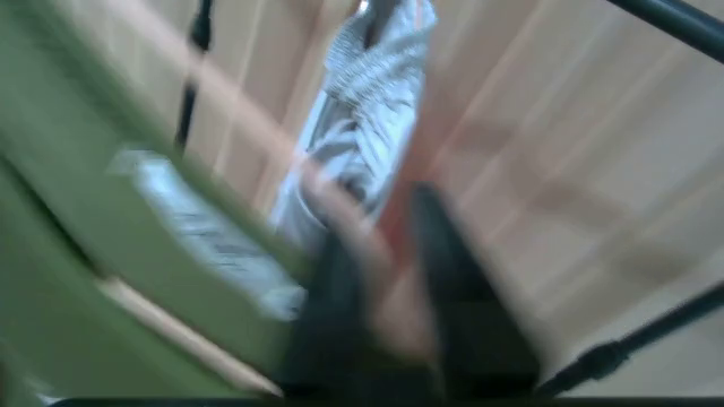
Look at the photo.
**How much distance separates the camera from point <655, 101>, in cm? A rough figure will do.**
57 centimetres

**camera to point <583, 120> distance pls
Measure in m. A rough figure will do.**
0.63 metres

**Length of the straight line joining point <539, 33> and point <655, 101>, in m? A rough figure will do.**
0.21 metres

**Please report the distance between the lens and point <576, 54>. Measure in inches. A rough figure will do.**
23 inches

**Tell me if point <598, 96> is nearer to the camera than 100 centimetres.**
yes

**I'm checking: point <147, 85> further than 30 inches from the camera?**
yes

